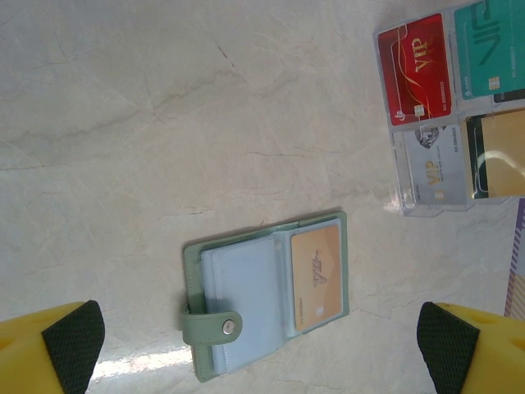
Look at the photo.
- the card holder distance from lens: 25 cm
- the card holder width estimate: 10 cm
